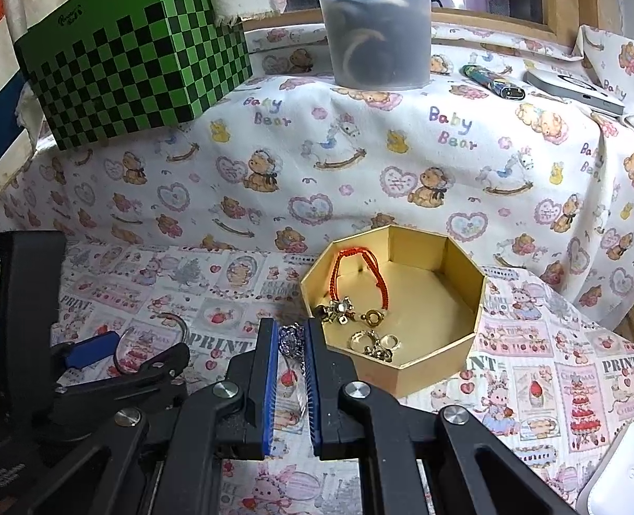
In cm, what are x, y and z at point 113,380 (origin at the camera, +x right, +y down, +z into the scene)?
(-10.6, 6.7, 13.5)

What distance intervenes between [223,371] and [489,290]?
0.216 m

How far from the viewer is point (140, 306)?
25.6 centimetres

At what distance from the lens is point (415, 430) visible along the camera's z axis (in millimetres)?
68

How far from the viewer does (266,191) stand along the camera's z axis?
0.831ft

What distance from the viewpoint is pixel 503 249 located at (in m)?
0.252

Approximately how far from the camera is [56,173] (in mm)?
279

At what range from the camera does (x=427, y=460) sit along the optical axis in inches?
2.57

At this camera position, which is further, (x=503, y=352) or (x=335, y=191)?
(x=335, y=191)

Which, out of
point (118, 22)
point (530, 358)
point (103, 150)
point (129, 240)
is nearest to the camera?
point (118, 22)

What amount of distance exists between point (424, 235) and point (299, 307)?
4.40 inches

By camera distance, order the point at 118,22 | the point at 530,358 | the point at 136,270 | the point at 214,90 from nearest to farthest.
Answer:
the point at 118,22, the point at 530,358, the point at 214,90, the point at 136,270

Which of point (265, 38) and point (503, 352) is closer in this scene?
point (503, 352)

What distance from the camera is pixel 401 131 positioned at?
0.650 ft

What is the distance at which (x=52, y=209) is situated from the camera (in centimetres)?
32.0

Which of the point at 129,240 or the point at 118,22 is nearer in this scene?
the point at 118,22

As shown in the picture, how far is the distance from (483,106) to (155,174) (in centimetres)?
27.6

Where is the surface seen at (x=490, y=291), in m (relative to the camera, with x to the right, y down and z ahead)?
(0.145, 0.029, 0.239)

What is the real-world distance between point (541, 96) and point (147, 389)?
32.2 cm

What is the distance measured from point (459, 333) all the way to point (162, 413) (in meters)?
0.196

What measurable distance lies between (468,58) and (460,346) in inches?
9.94

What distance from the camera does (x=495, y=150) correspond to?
0.188 meters

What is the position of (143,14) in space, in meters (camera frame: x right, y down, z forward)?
(-0.109, -0.158, 0.140)
